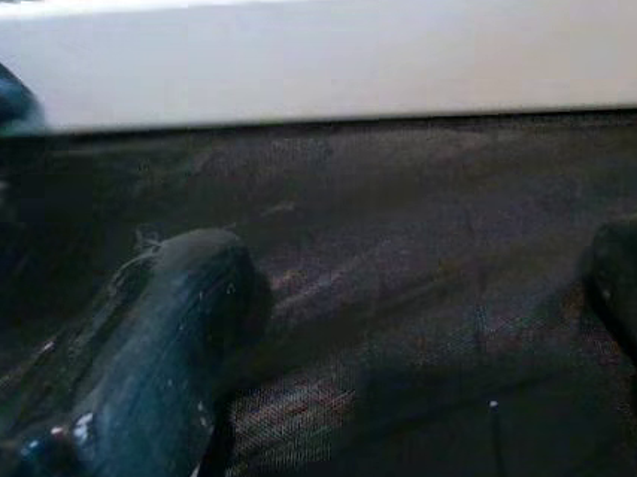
what depth is point [361, 389] at
A) 2.5 in B) 3.6 in
B
Determine whether point [628, 337] is positioned at a distance of less than 5.3 in from the camera.
A) No B) Yes
B
Which one is less deep in the scene, point [561, 436] or point [393, 270]?
A) point [393, 270] B) point [561, 436]
B
What's the distance to point [536, 160] from the camera position?
A) 4.6 in B) 8.6 in
A
Need to know how much deeper point [20, 97] is than point [439, 236].
A) 2.1 in B) 4.1 in C) 1.1 in
C
